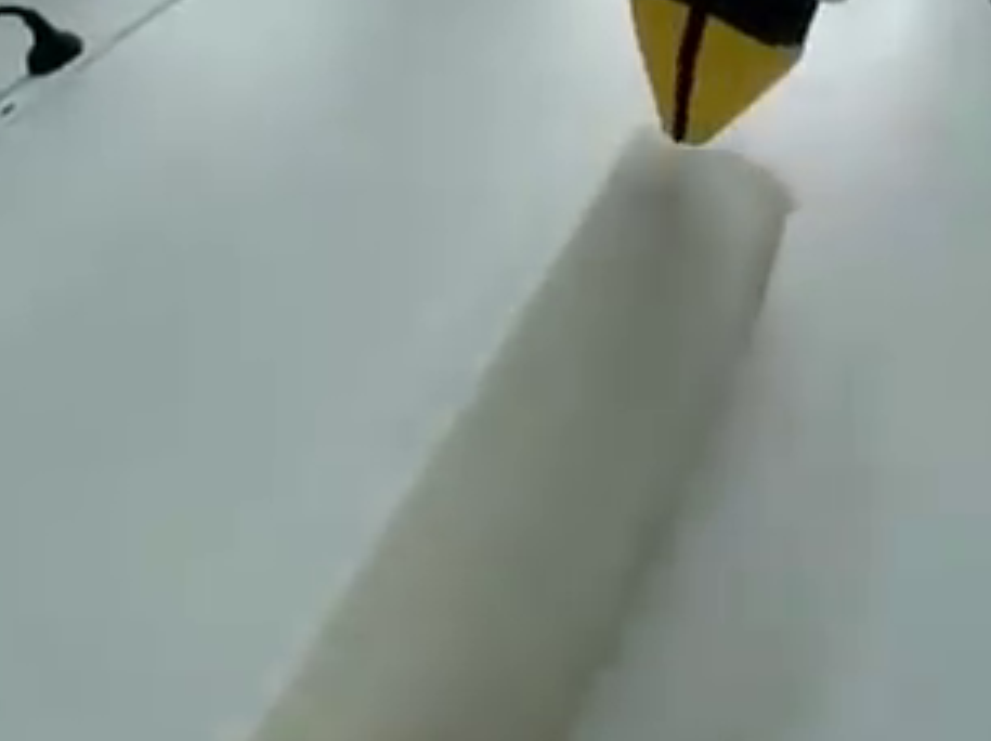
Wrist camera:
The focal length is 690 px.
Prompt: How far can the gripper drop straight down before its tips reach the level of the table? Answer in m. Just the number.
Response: 0.030

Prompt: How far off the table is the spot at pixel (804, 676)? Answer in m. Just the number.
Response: 0.000

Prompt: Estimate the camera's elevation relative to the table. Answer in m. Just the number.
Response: 0.163

